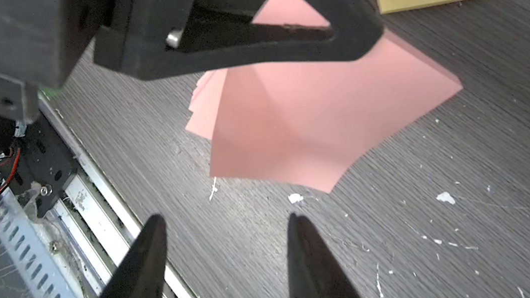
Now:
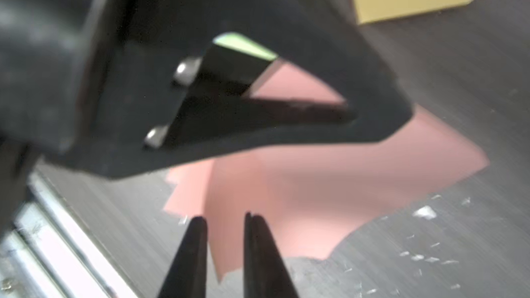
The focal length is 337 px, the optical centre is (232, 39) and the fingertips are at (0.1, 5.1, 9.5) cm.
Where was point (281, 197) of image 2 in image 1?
[283, 131]
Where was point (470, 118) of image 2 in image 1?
[491, 107]
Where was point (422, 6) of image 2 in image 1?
out of view
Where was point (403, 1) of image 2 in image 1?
out of view
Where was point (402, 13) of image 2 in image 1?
[421, 3]
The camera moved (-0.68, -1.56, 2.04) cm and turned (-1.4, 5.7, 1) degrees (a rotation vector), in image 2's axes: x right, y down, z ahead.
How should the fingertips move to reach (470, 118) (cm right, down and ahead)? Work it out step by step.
Same point in image 1: (491, 107)
Lens distortion: small
Corrected for the turn = (491, 107) rotated by (1.4, -5.7, -1) degrees = (441, 90)
Disparity in x = 441 - 470 = -29 px
Pixels from centre = 441 - 232 = 209 px
Depth = (focal length * move right - pixels from centre * move ahead) / disparity = (337 * (-0.68) - 209 * 2.04) / (-29) = (-229.16 - 426.36) / (-29) = -655.52 / (-29) = 22.6 cm
Right of the camera ~ 16.1 cm
Down from the camera ~ 5.0 cm
From the fingertips = (right, down, depth) - fingertips = (16.1, 5.0, 22.6) - (0.1, 5.1, 9.5) = (16.0, -0.1, 13.1) cm
Would closing now pinch that exact spot? no
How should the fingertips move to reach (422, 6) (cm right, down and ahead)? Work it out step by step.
Same point in image 1: out of view, so can't triangulate
Estimated depth ~ 23.6 cm
Right of the camera = (x - centre x) * depth / focal length = (422 - 232) * 23.6 / 337 = 13.3 cm
Down from the camera = (y - centre y) * depth / focal length = (6 - 39) * 23.6 / 337 = -2.3 cm
From the fingertips = (right, down, depth) - fingertips = (13.3, -2.3, 23.6) - (0.1, 5.1, 9.5) = (13.2, -7.4, 14.1) cm
Would closing now pinch that exact spot? no
